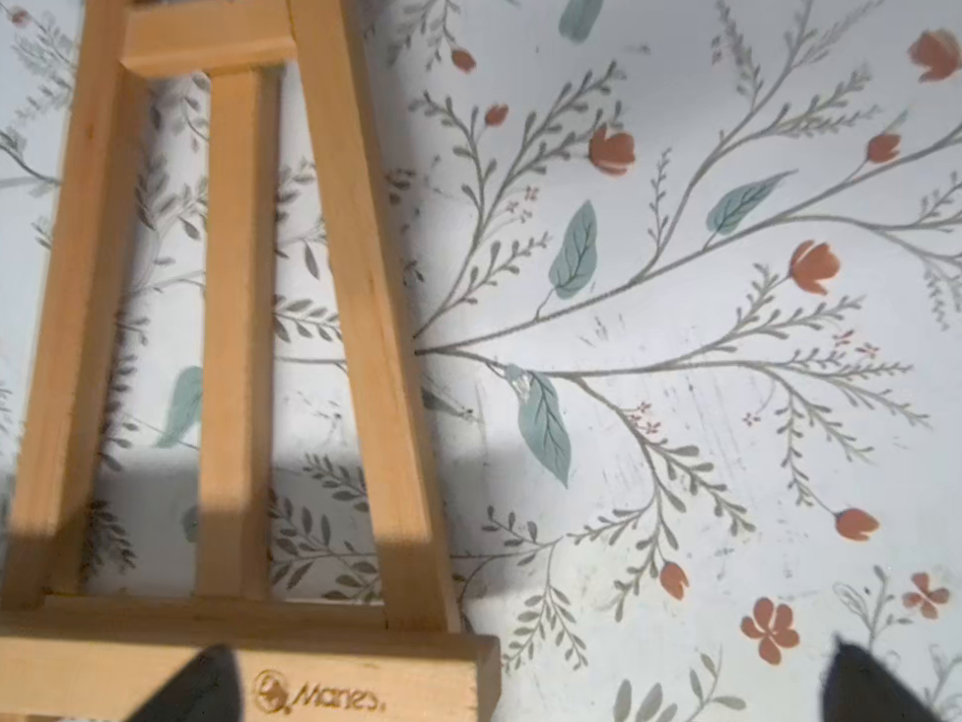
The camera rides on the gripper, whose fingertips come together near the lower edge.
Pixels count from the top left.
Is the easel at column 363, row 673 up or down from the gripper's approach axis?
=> down
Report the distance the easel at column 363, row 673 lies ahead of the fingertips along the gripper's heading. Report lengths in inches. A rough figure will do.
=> 2 inches
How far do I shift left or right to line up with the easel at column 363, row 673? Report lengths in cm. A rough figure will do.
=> left: 5 centimeters
